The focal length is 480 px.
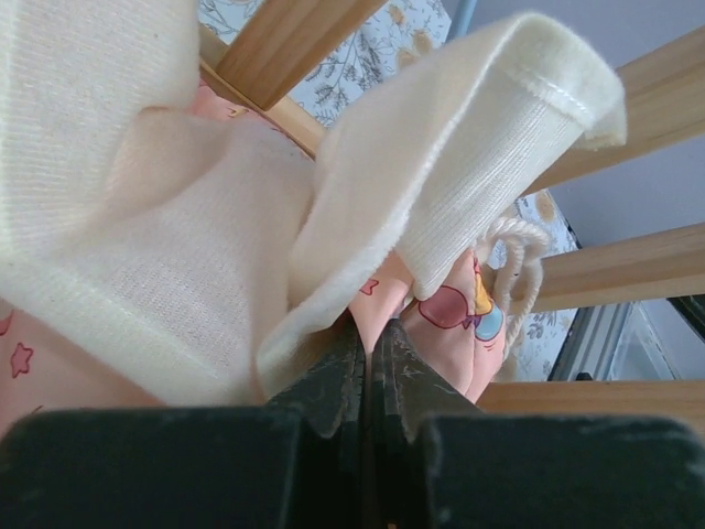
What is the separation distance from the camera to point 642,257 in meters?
0.201

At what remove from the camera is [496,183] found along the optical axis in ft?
0.322

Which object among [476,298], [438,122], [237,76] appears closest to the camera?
[438,122]

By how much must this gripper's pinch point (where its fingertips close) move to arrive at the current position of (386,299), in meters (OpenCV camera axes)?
(0.001, -0.012, -0.031)

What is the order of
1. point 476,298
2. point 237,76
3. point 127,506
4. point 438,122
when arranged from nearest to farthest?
1. point 127,506
2. point 438,122
3. point 476,298
4. point 237,76

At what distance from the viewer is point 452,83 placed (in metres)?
0.083

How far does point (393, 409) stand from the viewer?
0.076 m

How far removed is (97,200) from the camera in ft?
0.400

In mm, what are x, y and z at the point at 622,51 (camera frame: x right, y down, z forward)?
(300, -236, 504)

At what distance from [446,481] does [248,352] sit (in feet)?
0.282

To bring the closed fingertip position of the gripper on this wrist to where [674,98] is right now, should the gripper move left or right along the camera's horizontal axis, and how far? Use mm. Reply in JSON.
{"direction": "right", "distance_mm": 85}

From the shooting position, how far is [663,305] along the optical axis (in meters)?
0.674

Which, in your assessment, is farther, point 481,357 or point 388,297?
point 481,357

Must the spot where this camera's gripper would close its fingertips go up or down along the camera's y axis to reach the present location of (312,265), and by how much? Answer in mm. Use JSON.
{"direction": "up", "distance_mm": 20}

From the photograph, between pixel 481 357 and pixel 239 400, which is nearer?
pixel 239 400

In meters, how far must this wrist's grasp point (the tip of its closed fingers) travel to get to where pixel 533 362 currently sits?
0.392

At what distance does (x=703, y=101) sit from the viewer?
12.8cm

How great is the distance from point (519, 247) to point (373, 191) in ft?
0.248

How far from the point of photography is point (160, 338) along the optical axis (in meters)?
0.107

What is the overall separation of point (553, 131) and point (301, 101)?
30.7cm

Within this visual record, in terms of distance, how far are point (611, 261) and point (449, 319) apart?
118mm

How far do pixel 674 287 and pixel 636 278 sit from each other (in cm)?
1.5

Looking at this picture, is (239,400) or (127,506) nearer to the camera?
(127,506)

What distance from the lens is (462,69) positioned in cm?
8.2

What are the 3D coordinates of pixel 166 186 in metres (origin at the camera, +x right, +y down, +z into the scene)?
(-0.050, -0.021, 0.132)

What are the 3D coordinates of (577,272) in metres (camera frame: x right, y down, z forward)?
(0.111, 0.004, 0.225)

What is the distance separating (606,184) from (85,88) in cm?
64.0
